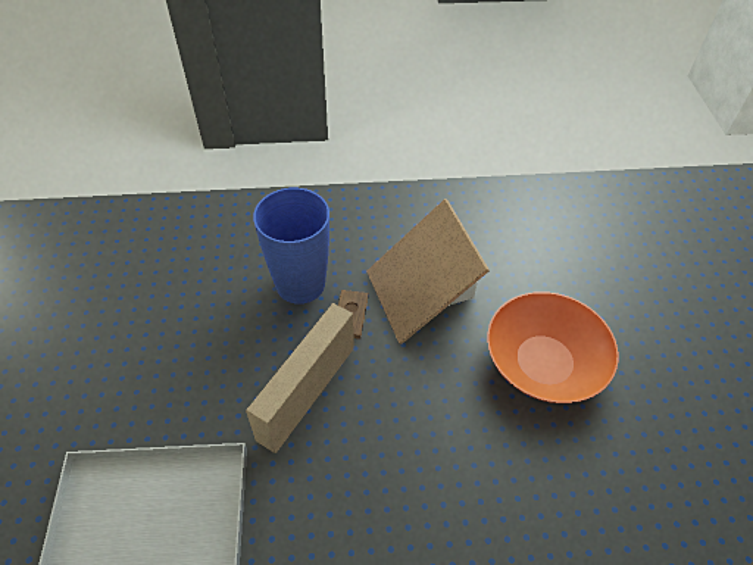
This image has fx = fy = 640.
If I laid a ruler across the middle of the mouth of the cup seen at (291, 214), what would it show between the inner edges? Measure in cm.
8cm
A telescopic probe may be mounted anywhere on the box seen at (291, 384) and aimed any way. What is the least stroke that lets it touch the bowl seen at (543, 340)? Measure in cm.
15cm
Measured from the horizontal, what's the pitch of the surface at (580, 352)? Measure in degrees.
32 deg
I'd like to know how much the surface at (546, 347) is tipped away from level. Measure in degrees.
0 deg
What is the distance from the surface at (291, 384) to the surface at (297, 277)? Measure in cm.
15cm
